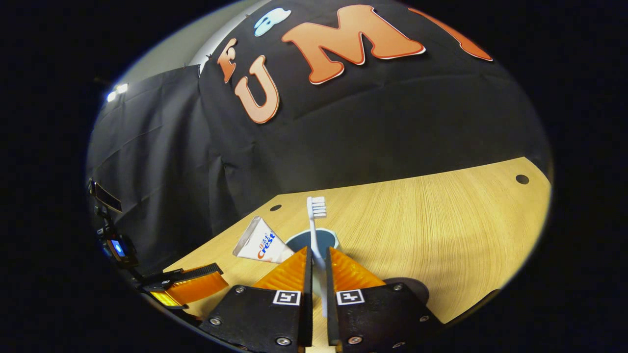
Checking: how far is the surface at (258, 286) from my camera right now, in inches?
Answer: roughly 3.0 inches
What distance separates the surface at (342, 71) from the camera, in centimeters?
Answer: roughly 32.3 centimeters
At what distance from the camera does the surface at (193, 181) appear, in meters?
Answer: roughly 0.761 meters
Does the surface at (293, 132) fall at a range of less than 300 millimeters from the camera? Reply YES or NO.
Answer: NO
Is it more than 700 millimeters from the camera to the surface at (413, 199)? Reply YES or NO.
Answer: NO
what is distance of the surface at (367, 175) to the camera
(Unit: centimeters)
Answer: roughly 48.1 centimeters
